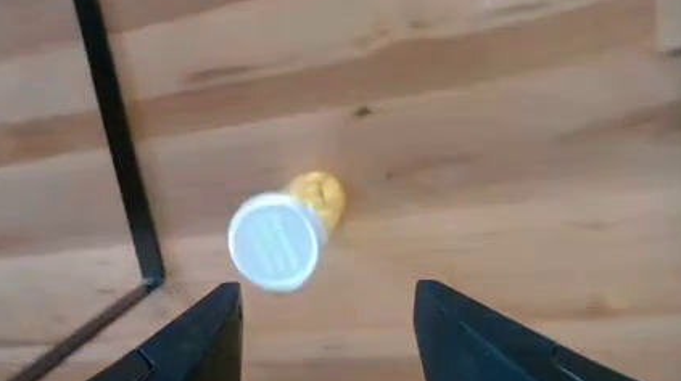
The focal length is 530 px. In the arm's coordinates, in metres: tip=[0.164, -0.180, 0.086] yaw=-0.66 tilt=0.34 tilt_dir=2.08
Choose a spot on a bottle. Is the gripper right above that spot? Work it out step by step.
Bottle: pixel (277, 241)
Where the gripper would land: (395, 206)
Offset right in the picture ~ -0.026 m
Offset up in the picture ~ 0.001 m
Picture right, in the arm's axes = (cos(yaw), sin(yaw)) = (cos(-0.66), sin(-0.66)) = (0.790, -0.613)
Picture up, in the arm's axes = (-sin(yaw), cos(yaw)) = (0.613, 0.790)
Move = offset right * picture right + offset up * picture up = -0.026 * (0.790, -0.613) + 0.001 * (0.613, 0.790) = (-0.020, 0.017) m
Target = tip + move = (0.164, -0.180) + (-0.020, 0.017) = (0.144, -0.163) m
Length of the move = sqrt((-0.020)**2 + 0.017**2) = 0.026 m
Lined up (within 0.02 m)? 0.026 >= 0.02, so no
